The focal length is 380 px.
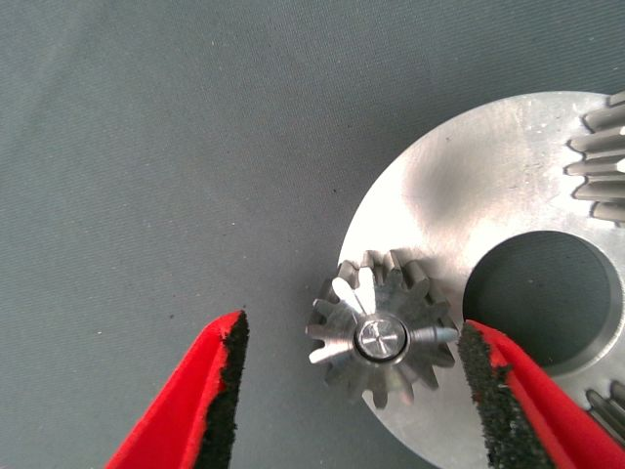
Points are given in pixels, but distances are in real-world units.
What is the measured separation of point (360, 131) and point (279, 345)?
0.083 metres

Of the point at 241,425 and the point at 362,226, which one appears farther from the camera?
the point at 241,425

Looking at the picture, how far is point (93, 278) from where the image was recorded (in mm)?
147

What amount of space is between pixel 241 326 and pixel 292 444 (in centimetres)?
8.1

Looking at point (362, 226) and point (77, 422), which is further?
point (77, 422)

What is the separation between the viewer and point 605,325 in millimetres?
124

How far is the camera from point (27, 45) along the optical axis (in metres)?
0.135

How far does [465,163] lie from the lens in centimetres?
11.8

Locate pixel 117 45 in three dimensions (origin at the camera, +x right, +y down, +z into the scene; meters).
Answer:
(-0.071, -0.068, 0.132)

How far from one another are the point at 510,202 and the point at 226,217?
0.312 feet

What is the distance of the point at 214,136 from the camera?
133mm

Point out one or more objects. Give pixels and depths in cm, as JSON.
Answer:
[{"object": "toothed steel gear", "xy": [383, 338], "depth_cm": 10.5}]

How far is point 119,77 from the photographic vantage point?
13.4 centimetres

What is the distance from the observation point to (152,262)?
0.143 meters

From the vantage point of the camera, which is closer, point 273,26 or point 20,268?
point 273,26

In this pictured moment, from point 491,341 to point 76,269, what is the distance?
148 millimetres

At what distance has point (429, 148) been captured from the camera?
0.118 m

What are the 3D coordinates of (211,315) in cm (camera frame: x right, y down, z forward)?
(-4.1, 2.9, 14.4)
